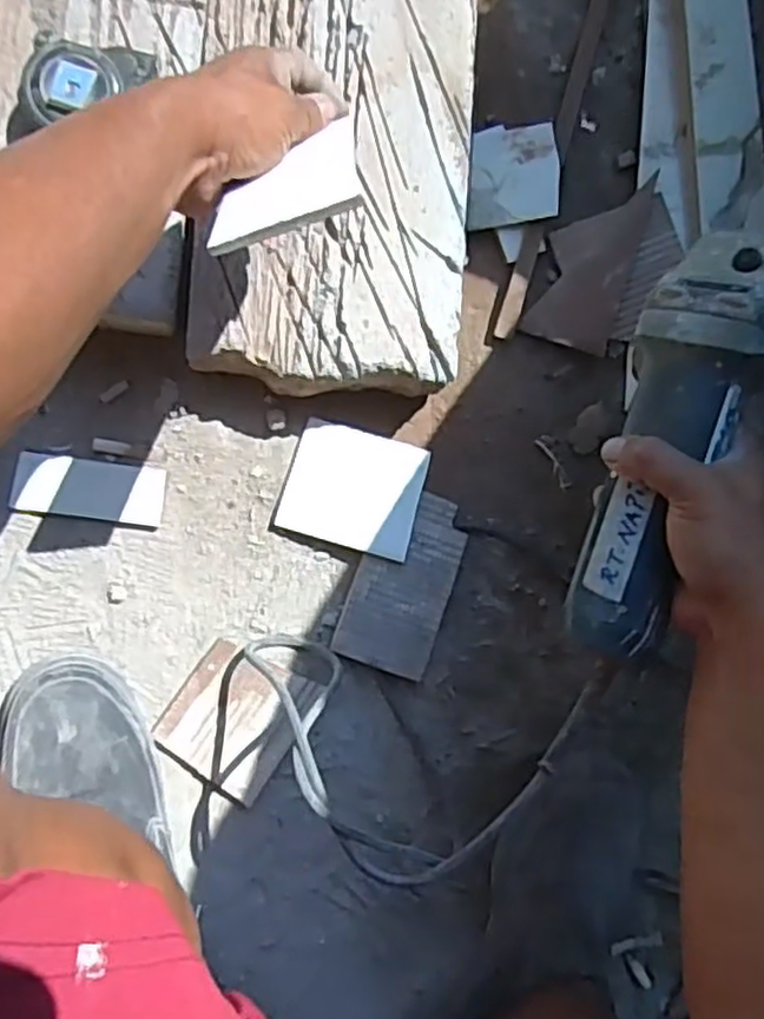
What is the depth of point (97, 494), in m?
0.600
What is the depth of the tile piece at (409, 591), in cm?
63.5
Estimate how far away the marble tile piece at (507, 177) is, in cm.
66.5
